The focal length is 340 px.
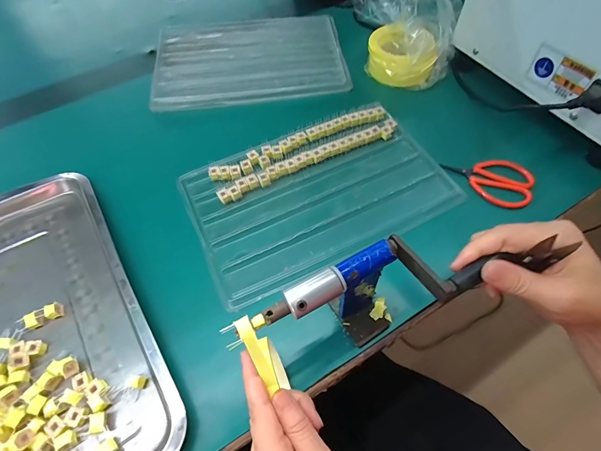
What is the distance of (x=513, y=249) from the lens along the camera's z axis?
258 millimetres

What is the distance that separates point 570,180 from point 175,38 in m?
0.683

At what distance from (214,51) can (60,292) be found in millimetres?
462

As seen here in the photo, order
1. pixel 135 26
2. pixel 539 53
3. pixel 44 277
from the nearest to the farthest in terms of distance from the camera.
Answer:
1. pixel 44 277
2. pixel 539 53
3. pixel 135 26

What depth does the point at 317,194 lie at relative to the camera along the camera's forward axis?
0.451 m

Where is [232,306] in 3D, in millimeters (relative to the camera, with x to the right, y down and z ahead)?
(-74, 89, 376)

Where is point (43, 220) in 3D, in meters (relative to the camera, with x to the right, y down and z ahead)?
(-0.330, -0.006, 0.440)

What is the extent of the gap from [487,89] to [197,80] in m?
0.465

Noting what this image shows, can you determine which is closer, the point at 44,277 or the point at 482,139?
the point at 44,277

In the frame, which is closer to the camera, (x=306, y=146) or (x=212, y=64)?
(x=306, y=146)

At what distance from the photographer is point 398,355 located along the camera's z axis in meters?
1.088

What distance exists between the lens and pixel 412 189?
0.450 m

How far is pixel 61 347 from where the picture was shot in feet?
1.198

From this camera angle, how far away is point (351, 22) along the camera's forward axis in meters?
0.654

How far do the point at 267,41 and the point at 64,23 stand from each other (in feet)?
1.326

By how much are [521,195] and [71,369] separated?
54.7 centimetres

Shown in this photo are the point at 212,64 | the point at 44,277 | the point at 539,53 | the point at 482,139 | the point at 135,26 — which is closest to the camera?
the point at 44,277

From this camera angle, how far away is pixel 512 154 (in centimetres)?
51.9

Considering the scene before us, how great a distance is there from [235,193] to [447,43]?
40.6 cm

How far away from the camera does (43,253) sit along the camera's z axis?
1.367 feet

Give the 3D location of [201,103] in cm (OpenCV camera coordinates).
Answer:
(-15.9, -19.4, 54.9)

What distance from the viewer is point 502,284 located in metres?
0.248

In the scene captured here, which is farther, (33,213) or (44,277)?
(33,213)
